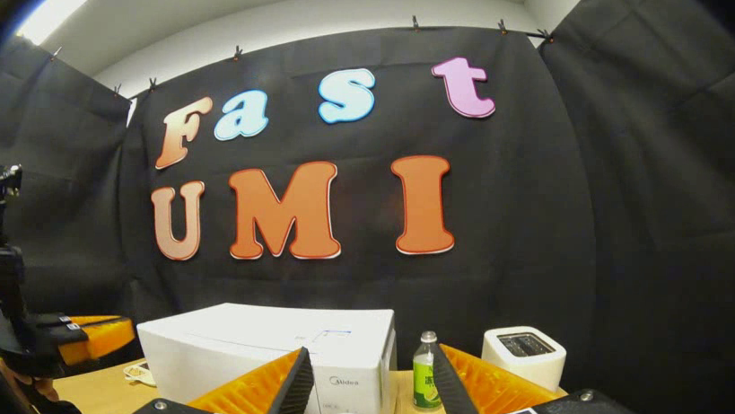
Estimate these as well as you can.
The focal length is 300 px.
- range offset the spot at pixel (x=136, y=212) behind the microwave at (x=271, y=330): 43.7 centimetres
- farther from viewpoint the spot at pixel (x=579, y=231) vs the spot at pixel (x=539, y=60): the spot at pixel (x=539, y=60)
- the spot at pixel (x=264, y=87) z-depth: 88.7 centimetres
